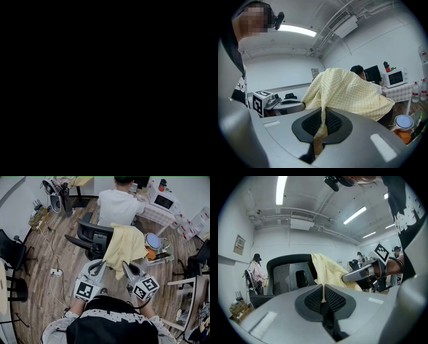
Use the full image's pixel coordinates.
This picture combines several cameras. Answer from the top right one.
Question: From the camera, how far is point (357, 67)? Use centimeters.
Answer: 58.1 cm, roughly.

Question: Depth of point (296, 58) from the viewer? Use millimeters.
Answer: 2262 mm.

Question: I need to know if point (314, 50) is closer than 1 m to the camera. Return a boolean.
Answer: False

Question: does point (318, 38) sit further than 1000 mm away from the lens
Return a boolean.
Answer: True

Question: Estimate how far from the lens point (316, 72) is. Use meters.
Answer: About 2.783 m.

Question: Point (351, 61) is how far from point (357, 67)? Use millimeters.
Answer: My estimate is 1536 mm.

